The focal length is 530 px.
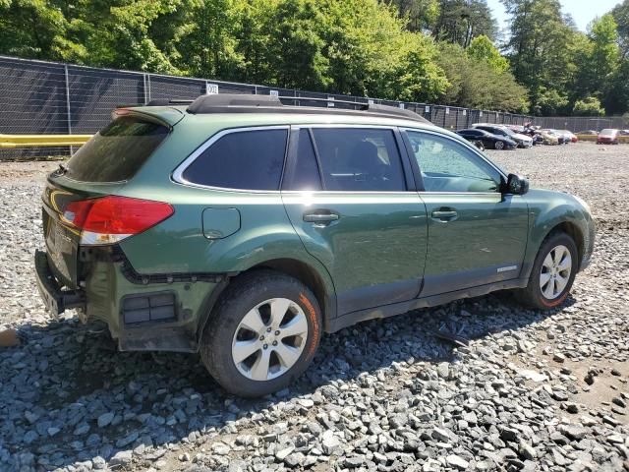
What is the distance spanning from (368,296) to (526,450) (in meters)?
1.35

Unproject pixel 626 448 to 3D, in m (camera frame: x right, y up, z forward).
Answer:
(1.78, -1.21, 3.00)

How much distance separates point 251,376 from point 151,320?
709 mm

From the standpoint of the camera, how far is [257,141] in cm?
330

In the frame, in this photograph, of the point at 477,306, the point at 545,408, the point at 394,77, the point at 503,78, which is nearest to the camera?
the point at 545,408

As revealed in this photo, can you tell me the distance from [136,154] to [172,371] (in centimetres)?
147

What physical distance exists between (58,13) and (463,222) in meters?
19.0

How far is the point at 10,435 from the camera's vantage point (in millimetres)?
2855

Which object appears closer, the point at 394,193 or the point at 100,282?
the point at 100,282

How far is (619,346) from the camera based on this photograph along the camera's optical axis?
4367mm

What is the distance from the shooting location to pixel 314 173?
11.4ft

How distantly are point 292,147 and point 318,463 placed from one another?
1.89m

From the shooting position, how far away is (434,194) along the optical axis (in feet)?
13.2

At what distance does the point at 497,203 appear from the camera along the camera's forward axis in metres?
4.40

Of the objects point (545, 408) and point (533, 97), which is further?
point (533, 97)

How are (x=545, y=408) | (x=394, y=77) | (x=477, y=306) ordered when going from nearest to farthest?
1. (x=545, y=408)
2. (x=477, y=306)
3. (x=394, y=77)

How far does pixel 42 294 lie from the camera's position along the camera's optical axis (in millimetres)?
3312

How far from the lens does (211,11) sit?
28.3 metres

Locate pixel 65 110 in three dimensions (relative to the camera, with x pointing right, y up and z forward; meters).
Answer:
(-6.56, 3.30, 13.84)

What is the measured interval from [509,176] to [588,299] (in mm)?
1839

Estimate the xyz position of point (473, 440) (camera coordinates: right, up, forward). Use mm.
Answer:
(906, -1164, 3000)

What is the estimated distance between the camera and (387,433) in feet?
9.96

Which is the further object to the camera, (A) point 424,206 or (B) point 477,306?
(B) point 477,306
